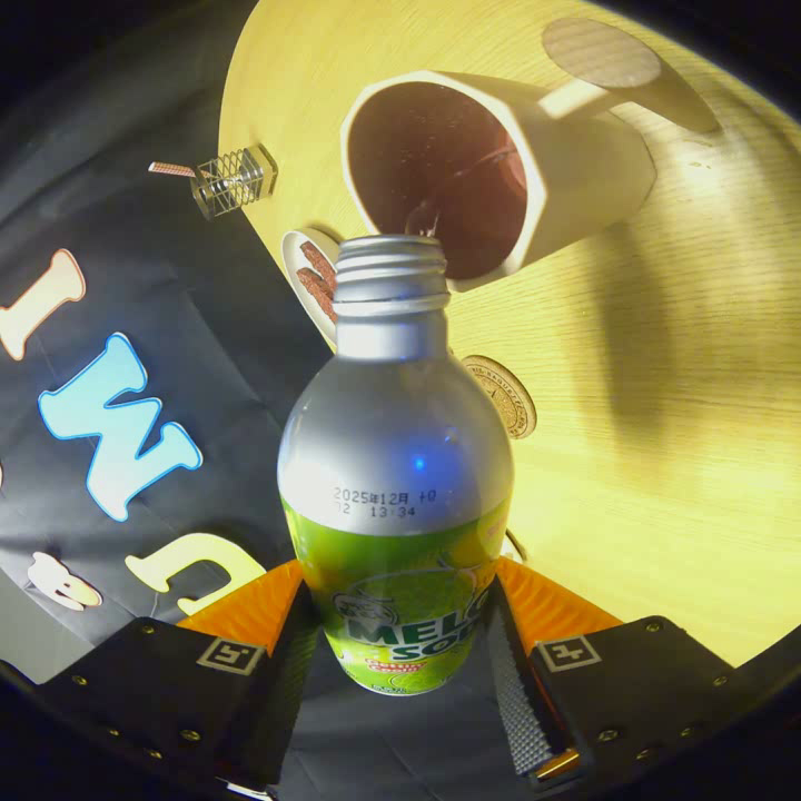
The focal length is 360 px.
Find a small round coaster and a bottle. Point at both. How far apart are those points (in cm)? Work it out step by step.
Small round coaster: pixel (497, 382), depth ~ 34.1 cm
Bottle: pixel (394, 454), depth ~ 7.7 cm
Gap in the image plane ~ 10.3 cm
Depth gap = 34.1 - 7.7 = 26.4 cm
Distance = sqrt(gap in the image plane**2 + depth gap**2) = sqrt(10.3**2 + 26.4**2) = 28.3 cm
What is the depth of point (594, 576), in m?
0.372
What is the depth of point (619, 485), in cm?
28.8
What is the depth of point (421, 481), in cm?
7.7
